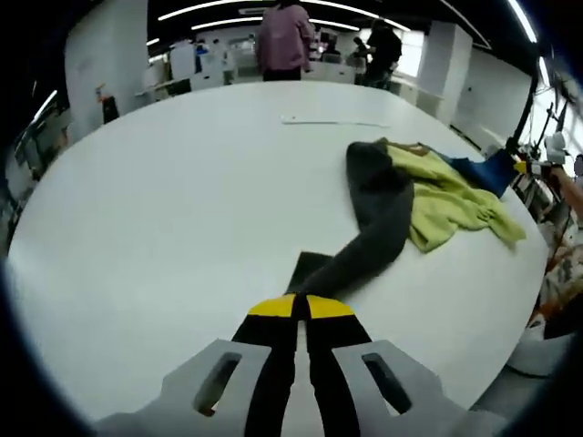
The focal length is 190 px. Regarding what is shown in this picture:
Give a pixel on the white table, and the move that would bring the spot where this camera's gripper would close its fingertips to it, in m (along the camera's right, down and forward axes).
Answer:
(163, 200), offset (-0.193, -0.071, 0.104)

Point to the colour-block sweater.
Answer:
(438, 196)

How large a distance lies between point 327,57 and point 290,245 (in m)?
4.643

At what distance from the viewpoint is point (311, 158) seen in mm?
307

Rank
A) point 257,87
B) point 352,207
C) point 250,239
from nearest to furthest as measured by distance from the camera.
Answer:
1. point 250,239
2. point 352,207
3. point 257,87

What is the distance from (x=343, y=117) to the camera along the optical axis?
454mm

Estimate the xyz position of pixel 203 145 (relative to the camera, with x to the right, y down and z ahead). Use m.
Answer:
(-0.189, -0.138, 0.331)

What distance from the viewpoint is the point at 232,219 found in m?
0.215

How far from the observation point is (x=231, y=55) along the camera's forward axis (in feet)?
4.821

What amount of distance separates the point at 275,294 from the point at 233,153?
0.815 feet

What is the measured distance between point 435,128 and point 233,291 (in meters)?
0.813

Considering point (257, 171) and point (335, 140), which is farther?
point (335, 140)

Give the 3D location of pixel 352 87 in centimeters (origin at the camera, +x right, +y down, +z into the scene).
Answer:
(27.5, -65.4, 81.3)

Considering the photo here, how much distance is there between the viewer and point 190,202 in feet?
0.752

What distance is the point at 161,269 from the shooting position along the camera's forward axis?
163mm

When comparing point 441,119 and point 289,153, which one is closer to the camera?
point 289,153

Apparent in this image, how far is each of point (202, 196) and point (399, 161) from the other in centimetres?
28.9

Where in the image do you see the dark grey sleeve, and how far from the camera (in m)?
(369, 232), 0.169 m

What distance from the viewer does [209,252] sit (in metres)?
0.184

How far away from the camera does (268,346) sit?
0.063m
